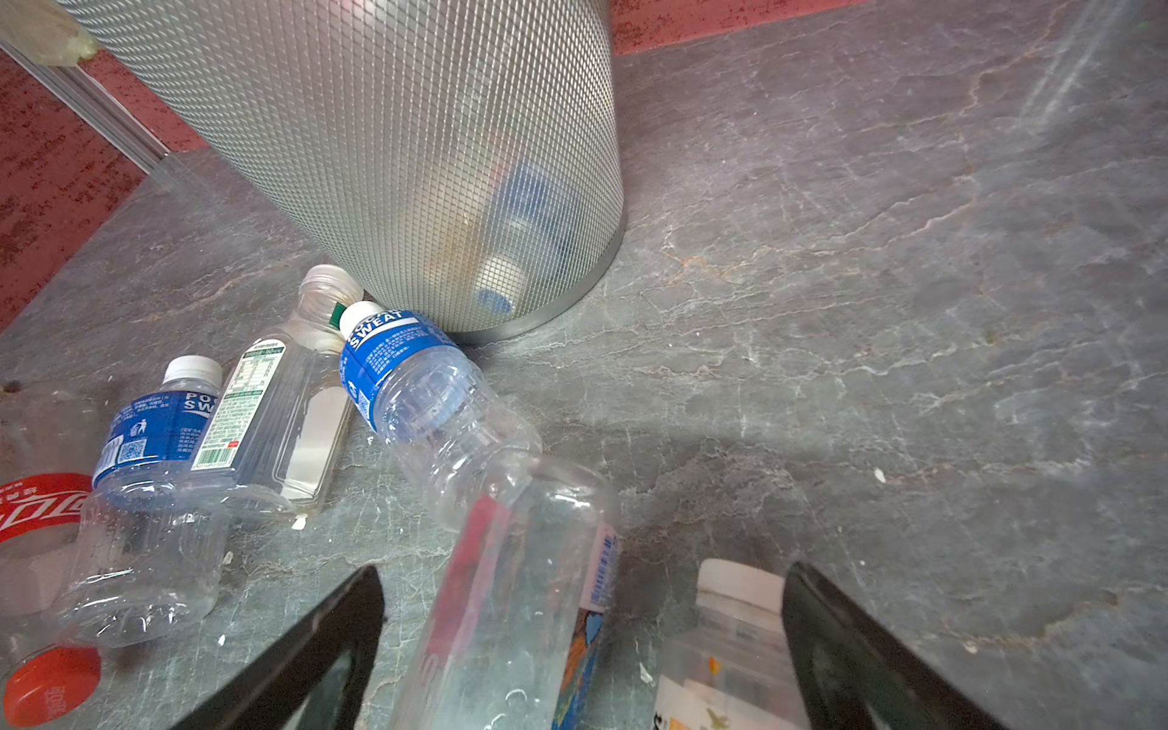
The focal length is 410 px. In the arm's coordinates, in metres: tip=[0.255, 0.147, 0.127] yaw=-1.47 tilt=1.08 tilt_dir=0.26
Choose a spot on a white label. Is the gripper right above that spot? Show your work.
White label: at (257, 366)
Spot straight below the gripper: (641, 618)
Error right in the image ≈ -0.210 m
Error up in the image ≈ 0.122 m
Image right, in the arm's axes = (cos(yaw), sin(yaw)) = (cos(-1.47), sin(-1.47)) = (0.101, -0.995)
Image up, in the arm's axes = (-sin(yaw), cos(yaw)) = (0.995, 0.101)
Move = error right · image right + error up · image up = -0.210 · (0.101, -0.995) + 0.122 · (0.995, 0.101) = (0.100, 0.221) m
Goal = tip + move = (0.255, 0.147) + (0.100, 0.221) = (0.355, 0.368) m
Distance to move = √(0.100² + 0.221²) = 0.243 m
Lined up (within 0.02 m)? 0.243 ≥ 0.02, so no
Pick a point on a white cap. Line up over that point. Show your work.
White cap: at (192, 366)
Spot straight below the gripper: (641, 618)
Error right in the image ≈ -0.293 m
Error up in the image ≈ 0.143 m
Image right, in the arm's axes = (cos(yaw), sin(yaw)) = (cos(-1.47), sin(-1.47)) = (0.101, -0.995)
Image up, in the arm's axes = (-sin(yaw), cos(yaw)) = (0.995, 0.101)
Move = error right · image right + error up · image up = -0.293 · (0.101, -0.995) + 0.143 · (0.995, 0.101) = (0.113, 0.306) m
Goal = tip + move = (0.255, 0.147) + (0.113, 0.306) = (0.368, 0.453) m
Distance to move = √(0.113² + 0.306²) = 0.326 m
Lined up to begin with (within 0.02 m)? 0.326 ≥ 0.02, so no
